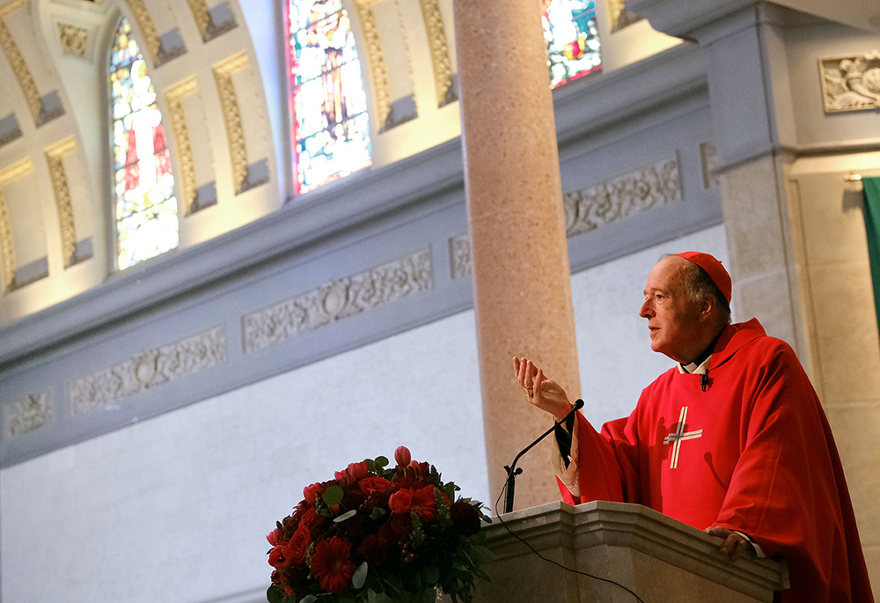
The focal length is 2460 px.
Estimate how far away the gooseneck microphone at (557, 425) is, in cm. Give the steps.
Edges: (582, 399), (503, 512)
Physical size across the view: about 33.8 cm
Size in pixels = sqrt((582 - 503)^2 + (512 - 399)^2) = 138 px
Depth = focal length * physical size / size in pixels = 2460 * 33.8 / 138 = 602.5 cm
